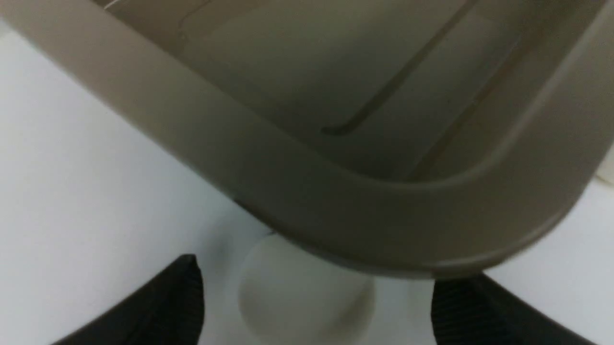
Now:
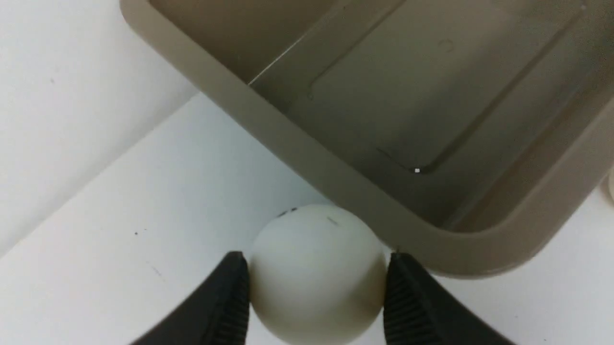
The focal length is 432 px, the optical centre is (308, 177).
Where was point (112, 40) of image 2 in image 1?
out of view
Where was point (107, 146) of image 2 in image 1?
out of view
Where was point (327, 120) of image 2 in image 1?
[208, 67]
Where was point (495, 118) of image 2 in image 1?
[427, 67]
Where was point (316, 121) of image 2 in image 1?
[192, 68]
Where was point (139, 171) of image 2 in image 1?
out of view
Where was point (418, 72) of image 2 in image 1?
[330, 11]
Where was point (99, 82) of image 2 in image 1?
out of view
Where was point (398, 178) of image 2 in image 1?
[305, 143]
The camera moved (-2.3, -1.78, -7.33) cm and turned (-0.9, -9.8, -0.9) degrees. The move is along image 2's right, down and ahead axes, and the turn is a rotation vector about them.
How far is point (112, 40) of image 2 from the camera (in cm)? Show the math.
Match in image 1: out of view, so can't triangulate
Estimated depth ~ 23.1 cm
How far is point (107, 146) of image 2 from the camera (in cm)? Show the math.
Match in image 1: out of view, so can't triangulate
Estimated depth ~ 27.6 cm
